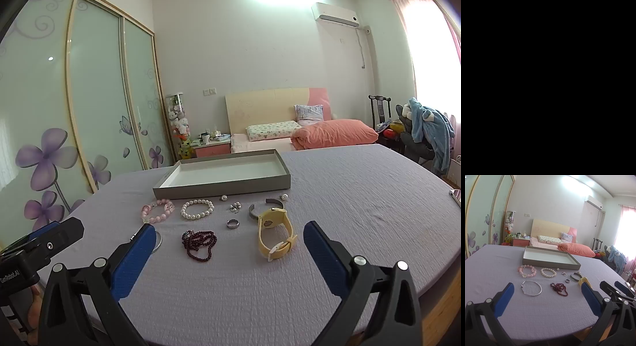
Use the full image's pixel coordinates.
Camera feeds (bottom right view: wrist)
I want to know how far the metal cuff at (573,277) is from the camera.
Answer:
That's 1.3 feet.
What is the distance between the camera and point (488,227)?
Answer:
Somewhere near 3.6 feet.
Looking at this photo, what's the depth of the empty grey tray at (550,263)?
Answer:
1.3 feet or so.
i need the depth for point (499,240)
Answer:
The camera is 6.1 feet from point (499,240).
